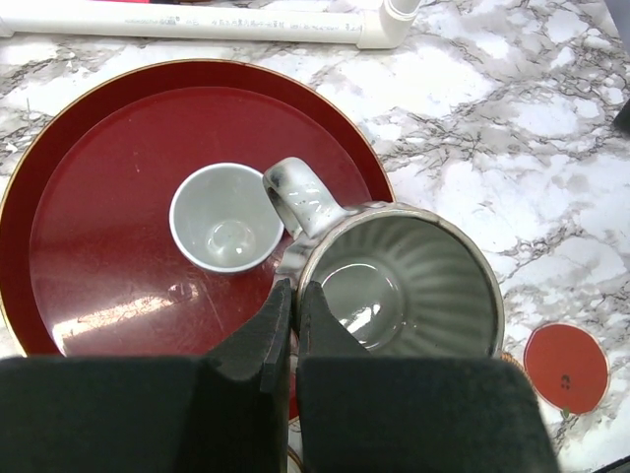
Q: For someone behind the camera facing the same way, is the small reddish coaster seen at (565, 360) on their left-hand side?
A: no
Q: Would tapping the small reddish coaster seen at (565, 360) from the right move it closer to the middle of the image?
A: yes
